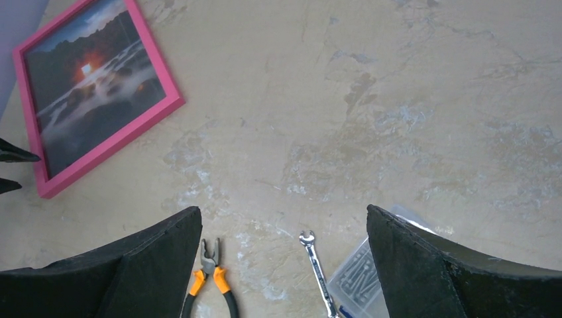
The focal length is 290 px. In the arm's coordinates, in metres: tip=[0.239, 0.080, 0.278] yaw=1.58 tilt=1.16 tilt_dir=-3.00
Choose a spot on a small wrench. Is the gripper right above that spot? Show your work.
Small wrench: at (307, 241)
Going straight down, the gripper lands at: (341, 241)
Gap right in the image ≈ -0.047 m
Gap up in the image ≈ 0.001 m
Image right, in the arm's axes = (cos(yaw), sin(yaw)) = (cos(1.58), sin(1.58)) = (-0.009, 1.000)
Image up, in the arm's axes = (-sin(yaw), cos(yaw)) = (-1.000, -0.009)
Move = gap right × image right + gap up × image up = -0.047 × (-0.009, 1.000) + 0.001 × (-1.000, -0.009) = (-0.001, -0.047) m
Target = tip + move = (0.239, 0.080) + (-0.001, -0.047) = (0.238, 0.033) m
Distance to move = √((-0.001)² + (-0.047)²) = 0.047 m
Lined up (within 0.02 m)? 0.047 ≥ 0.02, so no
